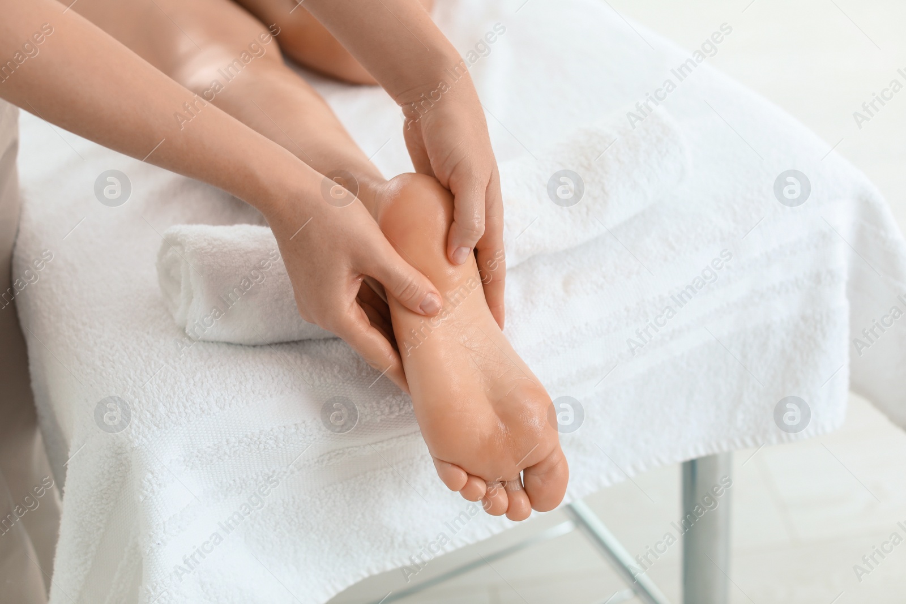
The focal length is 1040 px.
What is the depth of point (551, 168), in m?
0.74
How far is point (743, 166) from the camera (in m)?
0.78
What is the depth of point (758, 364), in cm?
77.0
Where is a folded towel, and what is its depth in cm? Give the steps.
Position in the image: (534, 223)
Opposite edges: (169, 303), (687, 155)
Apparent size = √((687 − 169)² + (303 − 155)²) = 539 px
Actual size ≈ 37.0 cm
Depth = focal length × actual size / apparent size = 1040 × 37.0 / 539 = 71.4 cm
